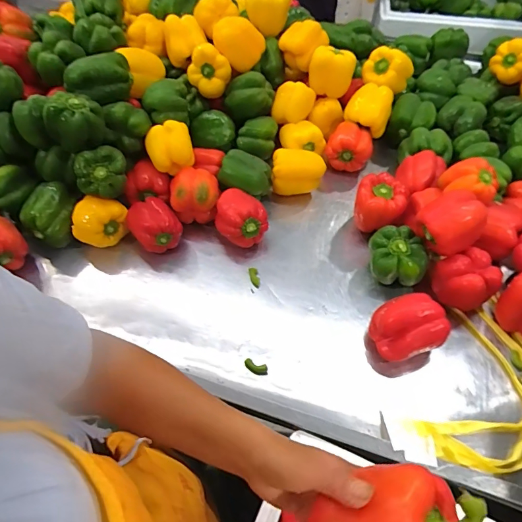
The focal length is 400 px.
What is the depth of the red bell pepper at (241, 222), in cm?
72.7
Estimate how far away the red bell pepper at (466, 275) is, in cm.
63.0
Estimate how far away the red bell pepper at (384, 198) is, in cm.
73.2
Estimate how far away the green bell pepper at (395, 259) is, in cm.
67.4
